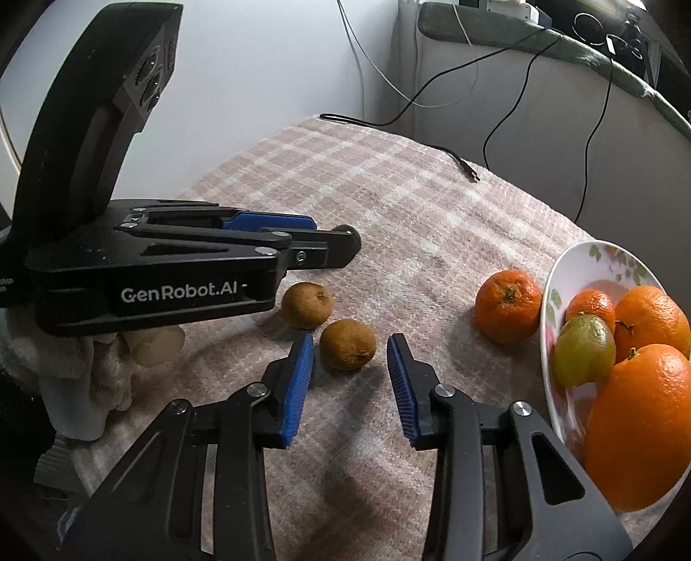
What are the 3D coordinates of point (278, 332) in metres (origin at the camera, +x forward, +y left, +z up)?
(0.144, 0.039, -0.034)

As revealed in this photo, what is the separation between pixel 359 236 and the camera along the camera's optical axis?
170 millimetres

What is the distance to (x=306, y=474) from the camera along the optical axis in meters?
0.095

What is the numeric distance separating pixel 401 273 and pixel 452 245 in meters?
0.045

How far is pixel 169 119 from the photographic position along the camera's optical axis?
20.5cm

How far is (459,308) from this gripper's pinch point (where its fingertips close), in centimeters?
6.8

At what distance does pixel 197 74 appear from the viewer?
0.643ft

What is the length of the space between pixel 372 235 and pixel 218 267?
132mm

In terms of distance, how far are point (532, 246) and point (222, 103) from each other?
351mm

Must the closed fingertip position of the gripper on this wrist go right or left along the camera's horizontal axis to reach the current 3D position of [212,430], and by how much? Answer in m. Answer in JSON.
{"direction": "left", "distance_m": 0.039}

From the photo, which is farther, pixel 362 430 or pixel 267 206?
pixel 267 206

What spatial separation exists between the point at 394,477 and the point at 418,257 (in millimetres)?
130

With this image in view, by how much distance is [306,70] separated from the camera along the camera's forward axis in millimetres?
298

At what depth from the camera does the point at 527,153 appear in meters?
0.371

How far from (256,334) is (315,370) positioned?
4.0 centimetres

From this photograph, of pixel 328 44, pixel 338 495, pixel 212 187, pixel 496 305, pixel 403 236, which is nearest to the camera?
pixel 338 495

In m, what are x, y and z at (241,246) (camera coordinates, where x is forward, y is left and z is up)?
(0.079, 0.033, 0.008)

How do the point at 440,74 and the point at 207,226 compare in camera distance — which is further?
the point at 440,74

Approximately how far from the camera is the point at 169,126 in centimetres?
21.1

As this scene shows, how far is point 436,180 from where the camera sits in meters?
0.220

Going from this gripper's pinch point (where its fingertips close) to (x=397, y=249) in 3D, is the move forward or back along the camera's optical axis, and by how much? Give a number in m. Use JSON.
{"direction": "forward", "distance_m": 0.045}

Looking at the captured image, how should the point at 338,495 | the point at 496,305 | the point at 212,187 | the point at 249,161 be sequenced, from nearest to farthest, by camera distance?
the point at 338,495, the point at 496,305, the point at 212,187, the point at 249,161

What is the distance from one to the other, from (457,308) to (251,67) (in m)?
0.341

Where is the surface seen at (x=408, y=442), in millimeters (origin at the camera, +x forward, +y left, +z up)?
(105, -29, -80)

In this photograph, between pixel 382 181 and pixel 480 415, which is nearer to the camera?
pixel 480 415

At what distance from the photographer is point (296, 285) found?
0.461 ft

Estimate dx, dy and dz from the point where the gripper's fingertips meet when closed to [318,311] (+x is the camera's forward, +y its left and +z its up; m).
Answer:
(0.006, 0.016, 0.017)
